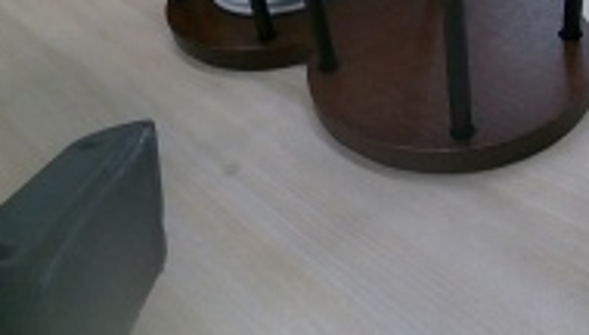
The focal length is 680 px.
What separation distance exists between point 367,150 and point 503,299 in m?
0.069

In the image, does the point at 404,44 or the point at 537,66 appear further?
the point at 404,44

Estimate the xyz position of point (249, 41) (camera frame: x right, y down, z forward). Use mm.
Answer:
(-18, -52, 281)

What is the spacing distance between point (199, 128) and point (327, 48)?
0.192ft

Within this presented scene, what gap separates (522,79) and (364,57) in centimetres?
6.1

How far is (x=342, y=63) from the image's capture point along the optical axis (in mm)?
255

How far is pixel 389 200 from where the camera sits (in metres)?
0.215

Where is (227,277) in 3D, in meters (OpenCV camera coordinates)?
(-0.019, 0.033, 0.209)

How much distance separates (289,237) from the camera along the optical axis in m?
0.214

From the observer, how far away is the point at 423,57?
0.246 metres

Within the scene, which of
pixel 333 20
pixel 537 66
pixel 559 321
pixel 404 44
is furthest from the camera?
pixel 333 20

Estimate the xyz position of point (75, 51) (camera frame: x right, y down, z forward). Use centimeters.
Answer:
(-10.3, -5.6, 32.9)

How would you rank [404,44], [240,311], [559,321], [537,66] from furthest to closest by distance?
[404,44]
[537,66]
[240,311]
[559,321]

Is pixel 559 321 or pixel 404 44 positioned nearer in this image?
pixel 559 321

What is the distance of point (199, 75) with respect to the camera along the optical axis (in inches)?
11.41

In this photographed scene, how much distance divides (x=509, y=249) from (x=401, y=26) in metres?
0.109

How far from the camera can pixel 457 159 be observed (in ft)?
0.693

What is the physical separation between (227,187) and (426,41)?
93 mm

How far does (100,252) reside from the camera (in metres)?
0.080

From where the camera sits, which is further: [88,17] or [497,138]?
[88,17]

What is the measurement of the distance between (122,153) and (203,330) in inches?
4.65

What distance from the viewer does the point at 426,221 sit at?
0.206 metres

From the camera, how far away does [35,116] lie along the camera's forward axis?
0.296 metres
